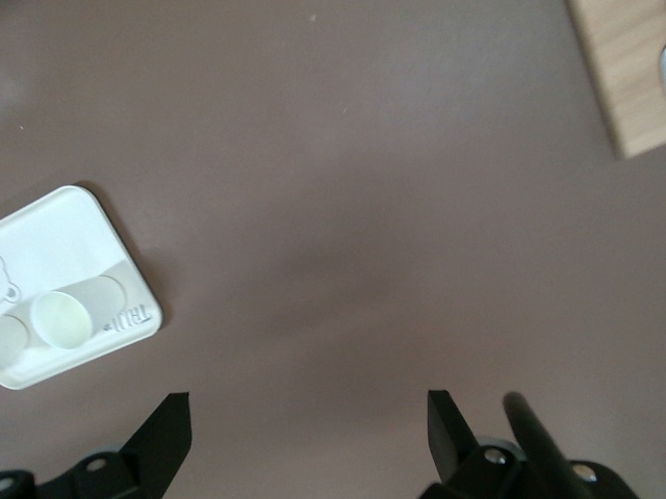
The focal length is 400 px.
gripper lateral delta to the cup seen at <68, 314> (inches; count right as positive) = -12
fingertip approach distance the cup seen at <68, 314> (inches) = 13
